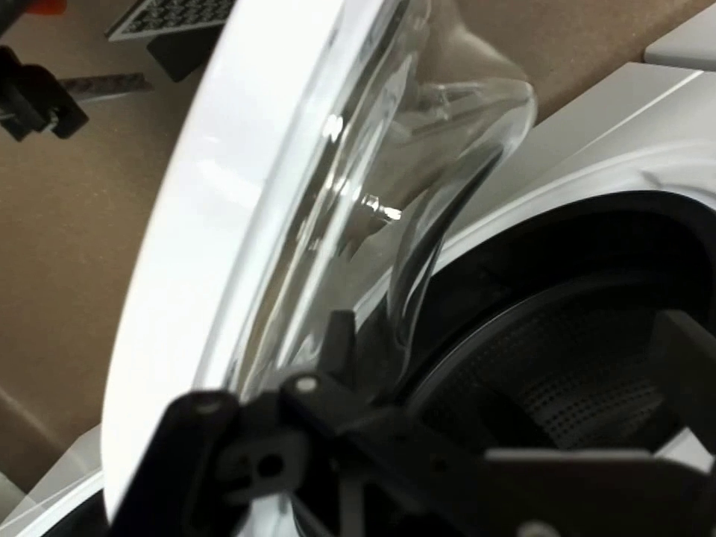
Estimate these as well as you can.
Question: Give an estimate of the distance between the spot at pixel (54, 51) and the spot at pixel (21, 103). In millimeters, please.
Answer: 725 millimeters

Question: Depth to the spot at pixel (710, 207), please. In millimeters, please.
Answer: 419 millimeters

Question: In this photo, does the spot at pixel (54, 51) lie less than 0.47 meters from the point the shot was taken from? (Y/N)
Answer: N

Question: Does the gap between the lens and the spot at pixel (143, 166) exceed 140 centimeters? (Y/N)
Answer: N

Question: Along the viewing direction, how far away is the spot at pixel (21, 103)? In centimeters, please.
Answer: 30.4 centimeters

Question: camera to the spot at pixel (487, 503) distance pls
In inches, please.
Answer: 2.9 inches

